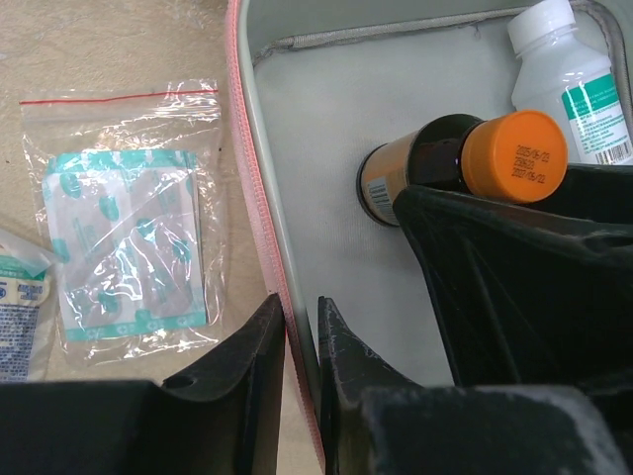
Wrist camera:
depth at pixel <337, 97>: 8 inches
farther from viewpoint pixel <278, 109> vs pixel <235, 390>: pixel <278, 109>
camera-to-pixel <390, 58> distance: 8 inches
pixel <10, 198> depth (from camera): 7 inches
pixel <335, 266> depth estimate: 8 inches
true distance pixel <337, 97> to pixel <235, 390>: 7 inches
